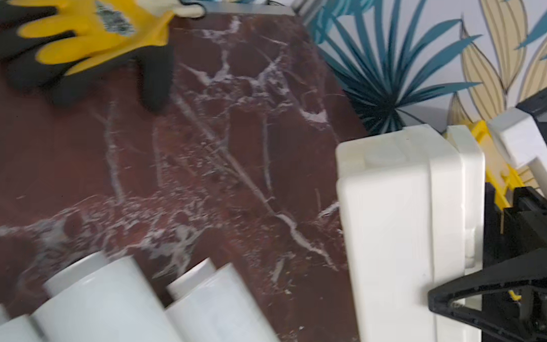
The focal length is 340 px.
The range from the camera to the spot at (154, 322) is 252 mm.
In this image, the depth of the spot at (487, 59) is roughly 553 mm.
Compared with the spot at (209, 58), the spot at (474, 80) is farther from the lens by 84 mm.
